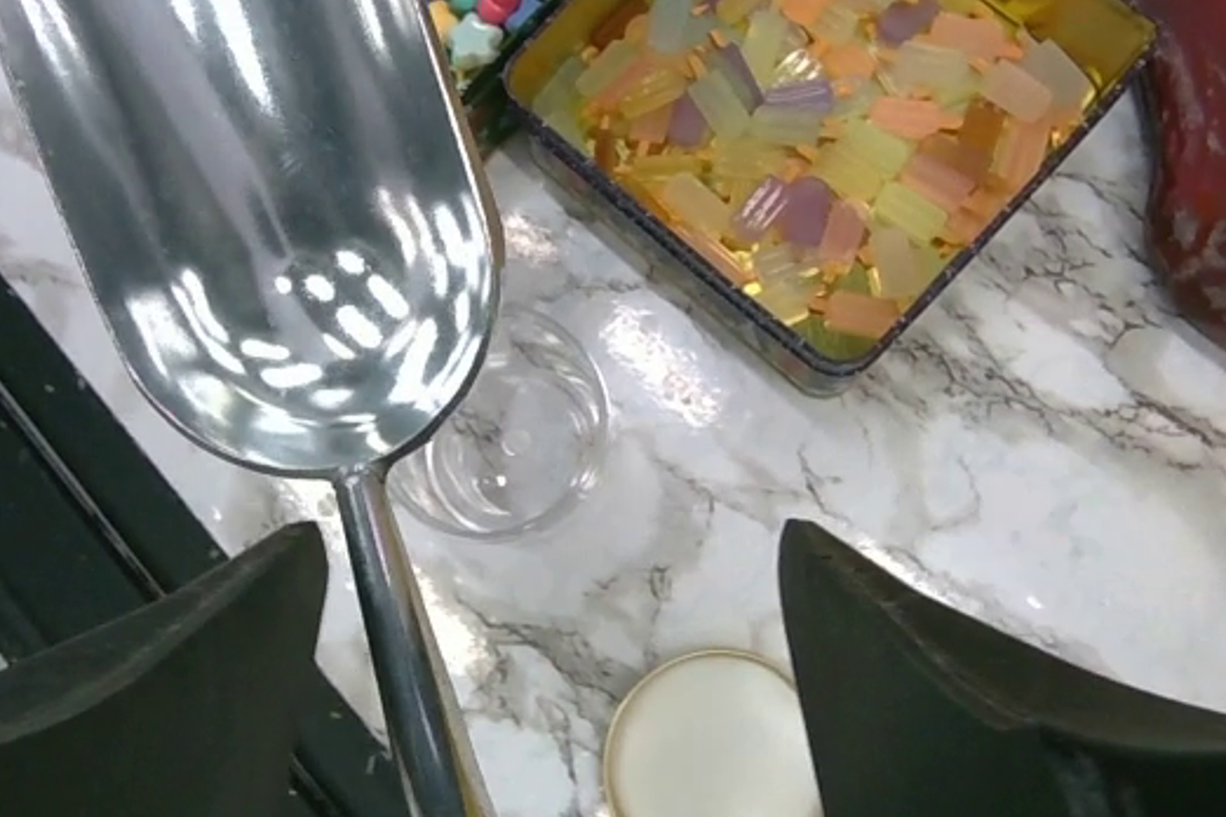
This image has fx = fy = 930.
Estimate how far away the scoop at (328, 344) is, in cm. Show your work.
Real size ~ 5.2 cm
Edge pixels: (154, 405), (498, 285)
Size in pixels = sqrt((498 - 154)**2 + (405 - 285)**2) = 364 px
Distance from the camera = focal length * real size / size in pixels = 930 * 5.2 / 364 = 13.3 cm
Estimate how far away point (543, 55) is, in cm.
35.4
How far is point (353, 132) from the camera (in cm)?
12.4
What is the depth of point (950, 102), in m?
0.359
